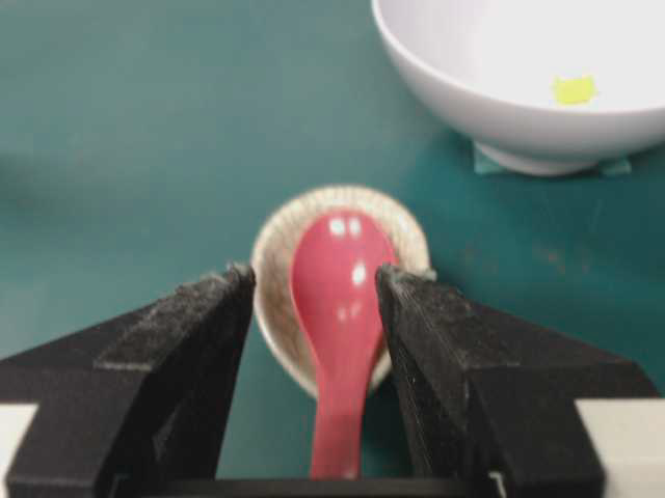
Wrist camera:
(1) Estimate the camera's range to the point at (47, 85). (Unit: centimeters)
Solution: 36.7cm.
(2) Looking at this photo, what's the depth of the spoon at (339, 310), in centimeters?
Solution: I'd say 23.7cm.
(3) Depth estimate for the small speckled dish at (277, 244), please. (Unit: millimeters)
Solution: Looks like 252mm.
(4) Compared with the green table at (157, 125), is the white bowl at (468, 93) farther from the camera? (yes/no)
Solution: No
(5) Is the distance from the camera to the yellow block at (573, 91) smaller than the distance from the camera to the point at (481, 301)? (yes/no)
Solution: No
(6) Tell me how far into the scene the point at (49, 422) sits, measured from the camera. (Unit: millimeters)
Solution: The point at (49, 422) sits about 77mm away.
